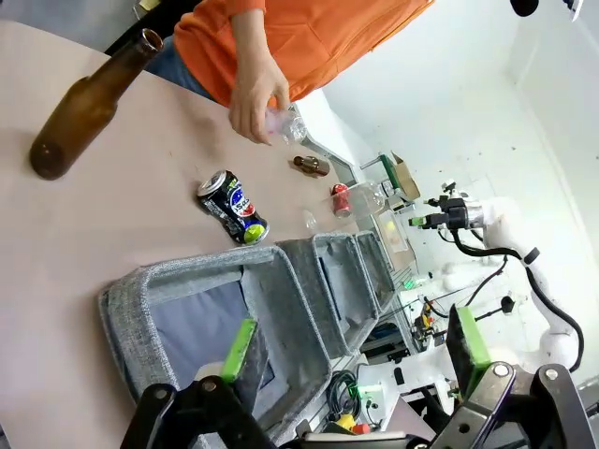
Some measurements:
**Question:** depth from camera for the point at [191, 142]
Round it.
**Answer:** 22in

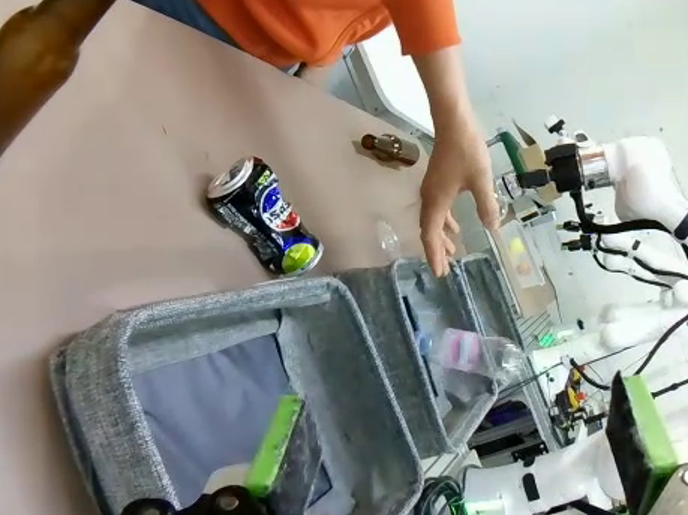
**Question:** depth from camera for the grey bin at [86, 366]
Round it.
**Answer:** 11in

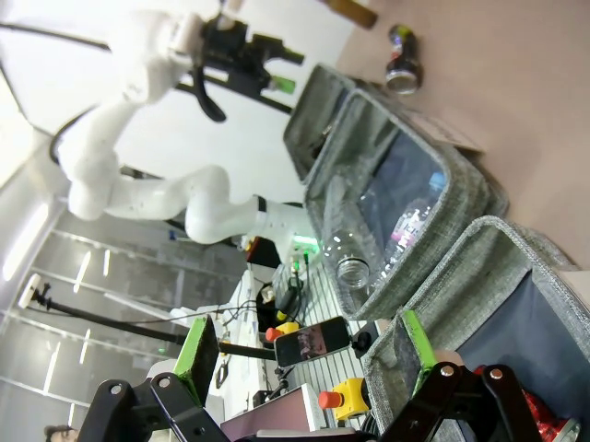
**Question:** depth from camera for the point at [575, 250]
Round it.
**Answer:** 9in

